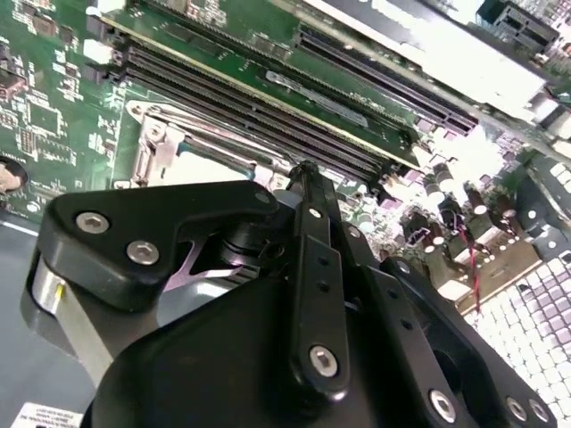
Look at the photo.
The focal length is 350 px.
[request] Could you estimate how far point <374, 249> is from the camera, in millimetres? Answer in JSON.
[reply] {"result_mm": 230}
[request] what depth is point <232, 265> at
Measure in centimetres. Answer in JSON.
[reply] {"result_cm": 11.1}
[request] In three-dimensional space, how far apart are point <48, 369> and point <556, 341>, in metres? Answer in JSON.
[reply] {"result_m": 0.340}
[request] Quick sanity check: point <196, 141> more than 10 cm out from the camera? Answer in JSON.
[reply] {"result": true}
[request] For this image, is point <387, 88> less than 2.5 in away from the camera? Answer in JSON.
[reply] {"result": false}
